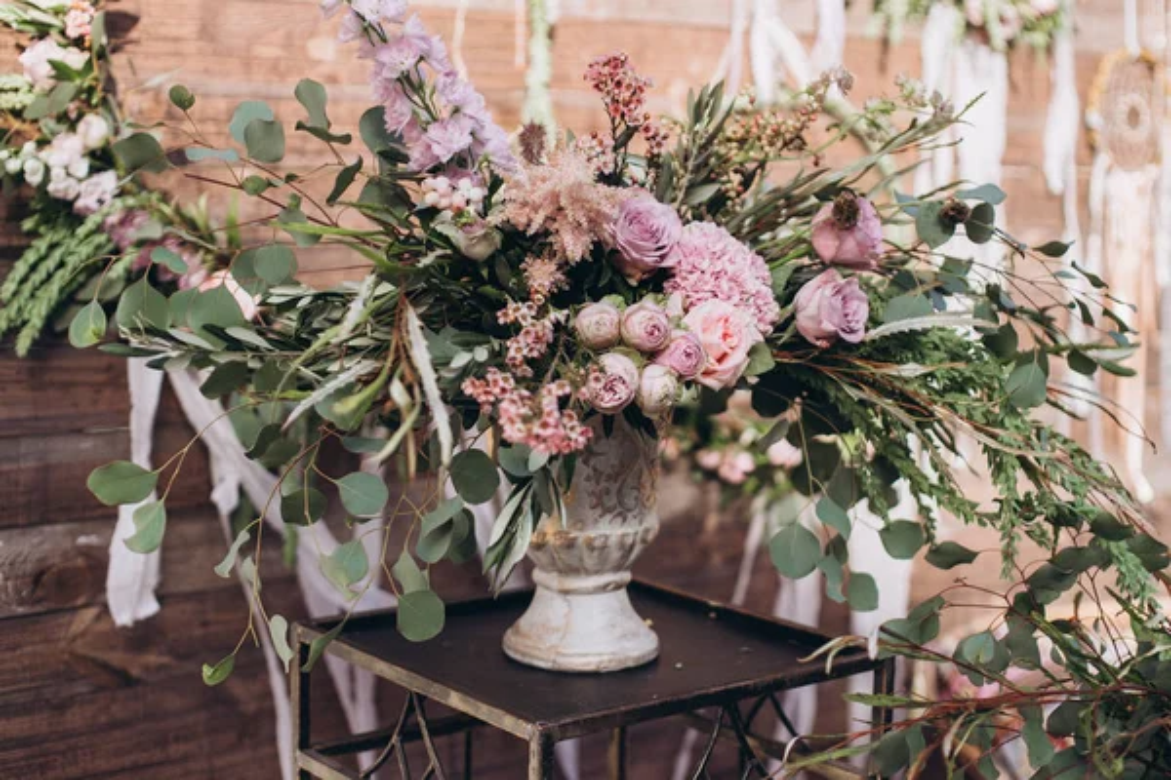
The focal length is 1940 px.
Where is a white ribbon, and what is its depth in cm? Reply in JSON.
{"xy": [121, 558], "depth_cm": 193.0}
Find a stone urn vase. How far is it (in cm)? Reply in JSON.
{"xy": [594, 562], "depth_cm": 173.7}
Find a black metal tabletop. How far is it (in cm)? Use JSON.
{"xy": [594, 699], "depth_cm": 166.3}
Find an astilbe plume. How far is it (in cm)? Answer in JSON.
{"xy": [563, 203], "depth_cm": 158.8}
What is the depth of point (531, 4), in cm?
216.3
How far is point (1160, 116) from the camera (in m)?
2.683
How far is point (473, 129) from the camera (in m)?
1.656
